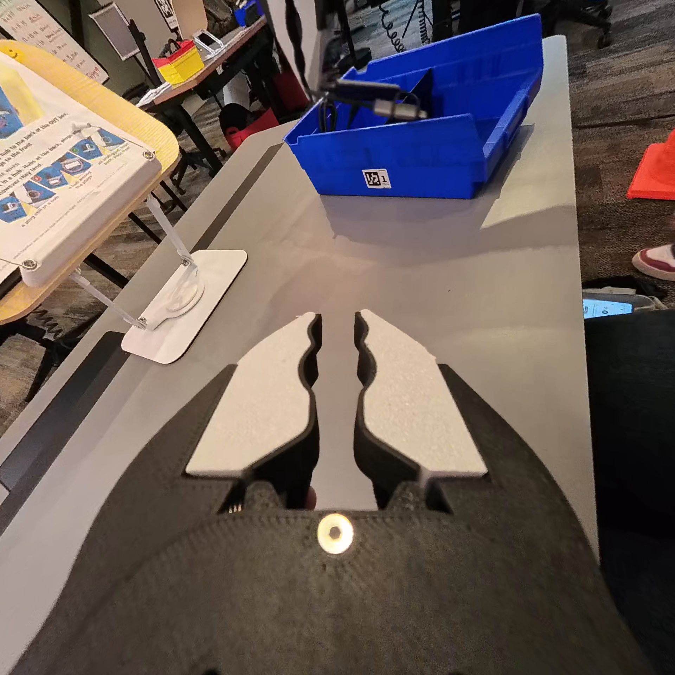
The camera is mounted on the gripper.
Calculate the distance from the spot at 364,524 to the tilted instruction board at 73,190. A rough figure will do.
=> 464 mm
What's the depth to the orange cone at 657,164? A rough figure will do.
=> 1001 mm
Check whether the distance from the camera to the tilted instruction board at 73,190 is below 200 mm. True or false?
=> False
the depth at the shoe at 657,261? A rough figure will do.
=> 865 mm
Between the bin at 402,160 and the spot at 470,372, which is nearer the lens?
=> The spot at 470,372
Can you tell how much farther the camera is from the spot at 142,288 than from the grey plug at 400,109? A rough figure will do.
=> 246 mm
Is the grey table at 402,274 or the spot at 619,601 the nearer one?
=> The spot at 619,601
